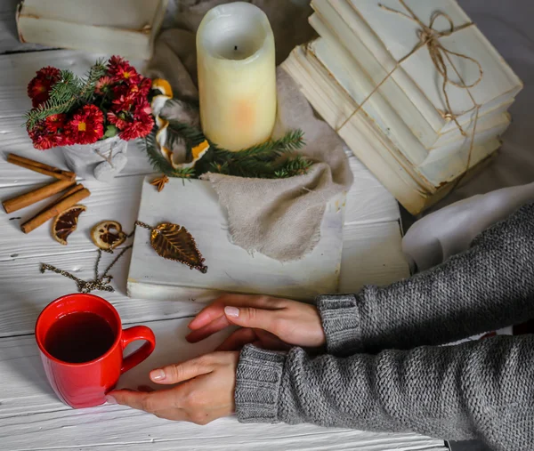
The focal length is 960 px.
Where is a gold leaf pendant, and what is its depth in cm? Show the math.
Location: (176, 245)
Edges: (137, 221), (206, 267)
Apparent size = √((206 - 137)² + (267 - 221)²) = 83 px
Actual size ≈ 8.1 cm
Depth = focal length × actual size / apparent size = 960 × 8.1 / 83 = 93.7 cm
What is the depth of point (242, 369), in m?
0.871
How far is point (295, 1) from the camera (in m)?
1.107
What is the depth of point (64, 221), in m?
0.969
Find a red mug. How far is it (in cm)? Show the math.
Location: (83, 346)
Edges: (62, 296), (105, 401)
Apparent size = √((105 - 62)² + (401 - 296)²) = 113 px
Actual size ≈ 9.8 cm
Depth = focal length × actual size / apparent size = 960 × 9.8 / 113 = 83.3 cm
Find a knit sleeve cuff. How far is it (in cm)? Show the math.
Location: (258, 384)
Edges: (254, 422), (262, 350)
Apparent size = √((262 - 254)² + (422 - 350)²) = 72 px
Actual size ≈ 6.5 cm
Depth = focal length × actual size / apparent size = 960 × 6.5 / 72 = 86.7 cm
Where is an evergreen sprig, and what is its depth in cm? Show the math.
Location: (230, 160)
Edges: (142, 148), (311, 164)
Apparent size = √((311 - 142)² + (164 - 148)²) = 170 px
Actual size ≈ 17.9 cm
Depth = focal length × actual size / apparent size = 960 × 17.9 / 170 = 101.1 cm
